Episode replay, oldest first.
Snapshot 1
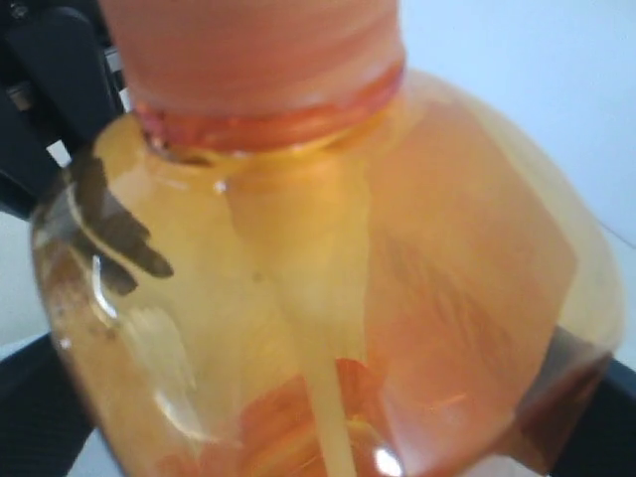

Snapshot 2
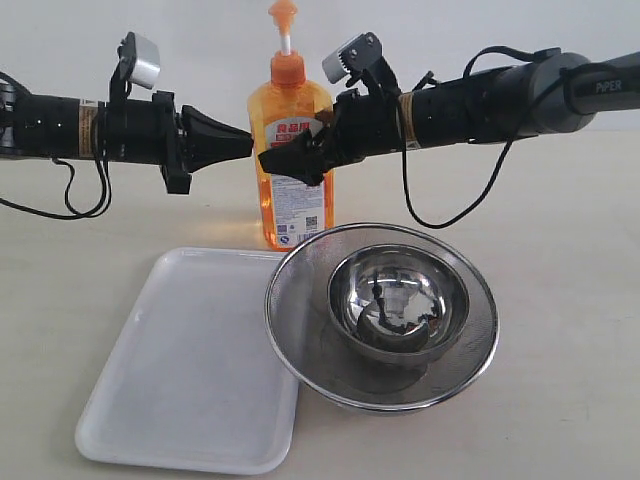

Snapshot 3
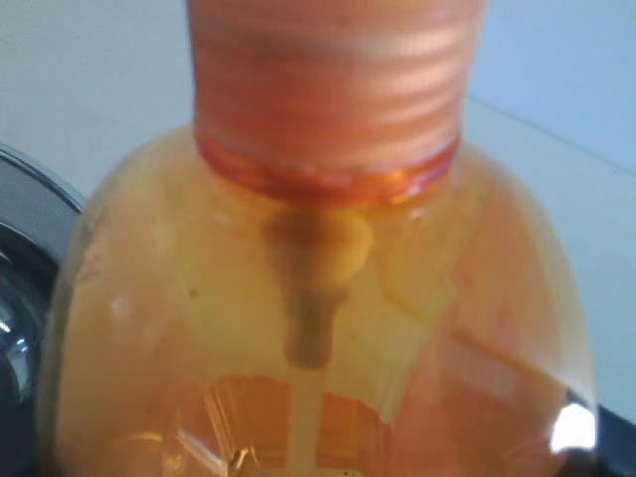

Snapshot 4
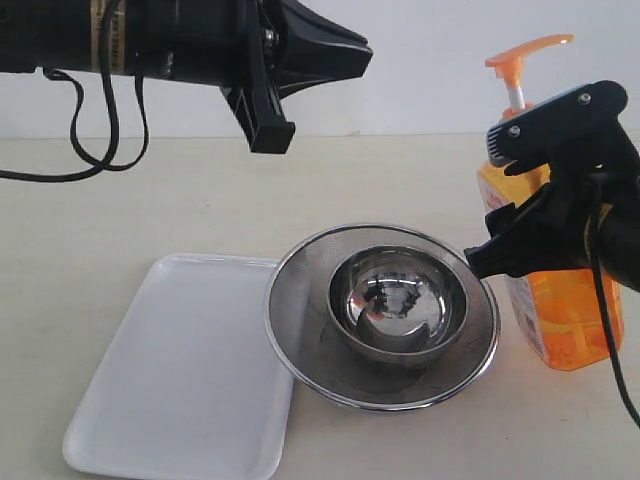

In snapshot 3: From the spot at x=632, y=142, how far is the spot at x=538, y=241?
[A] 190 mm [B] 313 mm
[A]
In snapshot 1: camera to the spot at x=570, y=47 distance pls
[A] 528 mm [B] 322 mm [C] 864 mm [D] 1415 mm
[B]
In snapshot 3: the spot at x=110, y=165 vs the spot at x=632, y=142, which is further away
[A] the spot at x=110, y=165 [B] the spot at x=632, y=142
[B]
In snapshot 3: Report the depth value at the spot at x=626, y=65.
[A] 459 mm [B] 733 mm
[A]
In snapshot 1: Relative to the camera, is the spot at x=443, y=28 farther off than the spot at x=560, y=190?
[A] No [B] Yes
[B]
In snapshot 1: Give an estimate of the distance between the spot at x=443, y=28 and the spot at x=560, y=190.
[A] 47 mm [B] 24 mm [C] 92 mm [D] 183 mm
[D]
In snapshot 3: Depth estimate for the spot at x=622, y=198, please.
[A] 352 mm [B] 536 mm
[B]
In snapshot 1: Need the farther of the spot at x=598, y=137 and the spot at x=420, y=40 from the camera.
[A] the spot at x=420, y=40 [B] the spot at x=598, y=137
[A]
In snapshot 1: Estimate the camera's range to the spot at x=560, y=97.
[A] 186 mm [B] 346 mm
[B]
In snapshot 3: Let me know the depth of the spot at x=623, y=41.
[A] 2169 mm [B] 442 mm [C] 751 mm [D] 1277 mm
[B]
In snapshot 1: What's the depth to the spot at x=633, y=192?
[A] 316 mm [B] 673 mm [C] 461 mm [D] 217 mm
[A]
